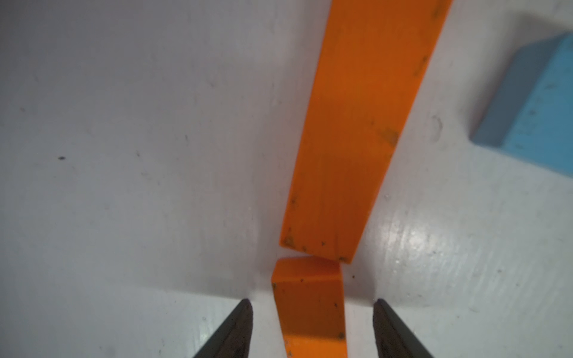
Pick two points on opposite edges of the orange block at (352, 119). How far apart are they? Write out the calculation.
Physical span ≈ 2.8 cm
Edges: (308, 108), (401, 132)
Span in pixels = sqrt((401 - 308)^2 + (132 - 108)^2) = 96 px
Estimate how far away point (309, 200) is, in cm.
6.8
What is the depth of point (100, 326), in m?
0.113
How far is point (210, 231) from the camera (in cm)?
9.0
